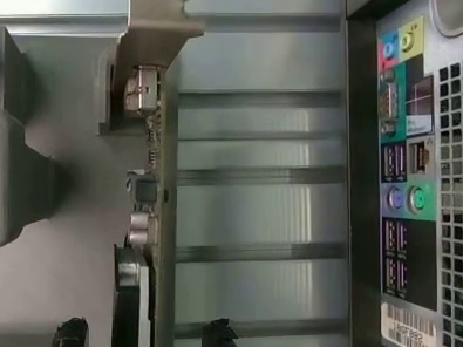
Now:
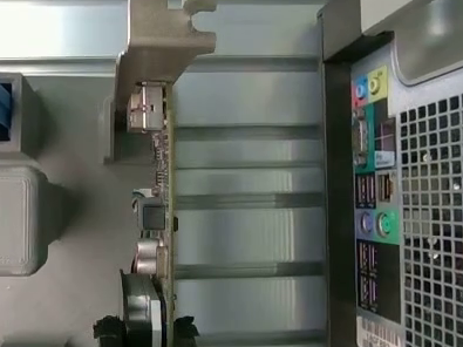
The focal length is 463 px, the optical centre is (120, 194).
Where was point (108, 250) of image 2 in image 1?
[104, 230]
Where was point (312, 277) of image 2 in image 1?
[331, 260]
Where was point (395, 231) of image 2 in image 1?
[430, 206]
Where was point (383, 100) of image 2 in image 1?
[418, 57]
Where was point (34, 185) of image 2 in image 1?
[3, 132]
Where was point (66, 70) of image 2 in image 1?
[57, 30]
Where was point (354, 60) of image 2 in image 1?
[382, 15]
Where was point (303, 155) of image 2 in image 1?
[321, 125]
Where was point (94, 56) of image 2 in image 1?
[91, 14]
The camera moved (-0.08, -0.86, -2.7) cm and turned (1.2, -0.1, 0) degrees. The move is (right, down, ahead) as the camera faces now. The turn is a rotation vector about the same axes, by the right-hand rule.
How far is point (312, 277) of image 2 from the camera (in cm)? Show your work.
In image 1: (331, 260)
Lens distortion: small
With the camera's turn undone = (331, 260) rotated by (-1.2, 0.1, 0) degrees = (333, 270)
Parallax in x = 333 - 312 = 21 px
Pixels from centre = 333 - 120 = 213 px
Depth = (focal length · move right - pixels from centre · move ahead) / parallax = (463 · (-0.08) - 213 · (-2.7)) / 21 = (-37.04 - (-575.1)) / 21 = 538.06 / 21 = 25.6 cm
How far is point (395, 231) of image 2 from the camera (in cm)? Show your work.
In image 1: (430, 206)
Lens distortion: small
With the camera's turn undone = (430, 206) rotated by (-1.2, 0.1, 0) degrees = (431, 216)
Parallax in x = 431 - 395 = 36 px
Pixels from centre = 431 - 120 = 311 px
Depth = (focal length · move right - pixels from centre · move ahead) / parallax = (463 · (-0.08) - 311 · (-2.7)) / 36 = (-37.04 - (-839.7)) / 36 = 802.66 / 36 = 22.3 cm
